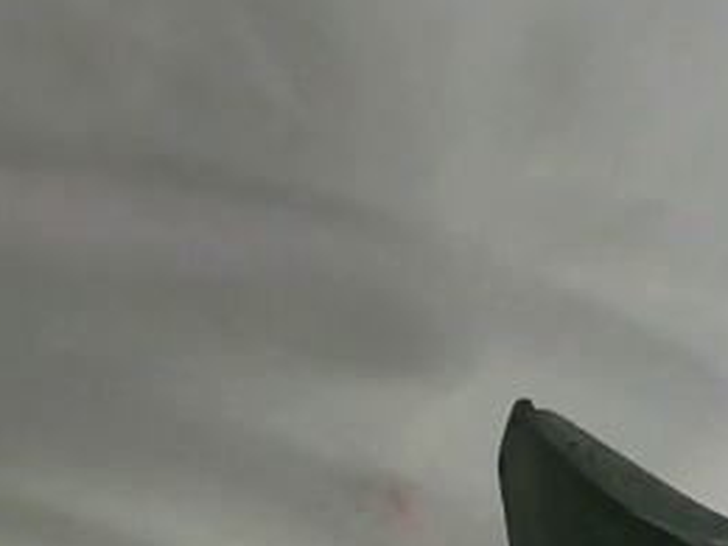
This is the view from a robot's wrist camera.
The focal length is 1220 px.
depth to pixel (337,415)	167 mm
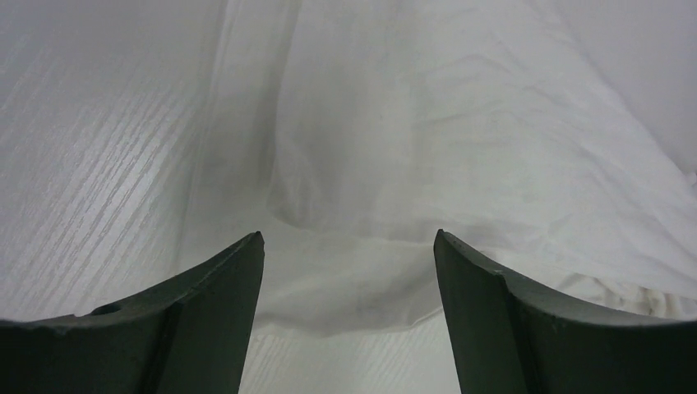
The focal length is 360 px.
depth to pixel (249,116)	166 mm
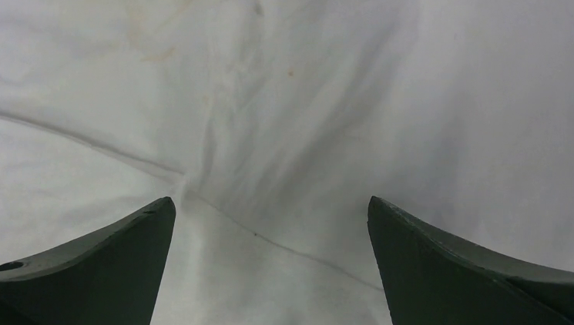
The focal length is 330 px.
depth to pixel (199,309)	174 mm
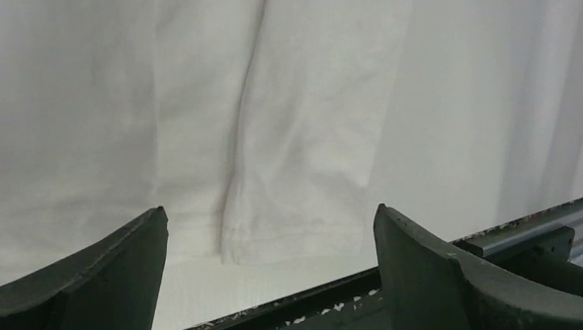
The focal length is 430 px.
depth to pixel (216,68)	195 mm
